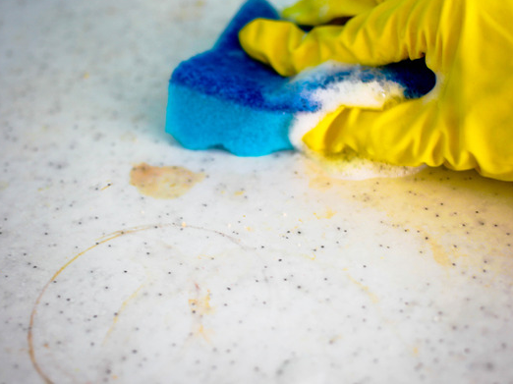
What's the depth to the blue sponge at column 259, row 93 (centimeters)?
I'd say 34.4 cm.
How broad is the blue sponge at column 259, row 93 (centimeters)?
Maybe 6.3 cm.
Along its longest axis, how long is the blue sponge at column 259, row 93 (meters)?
It comes to about 0.110 m.
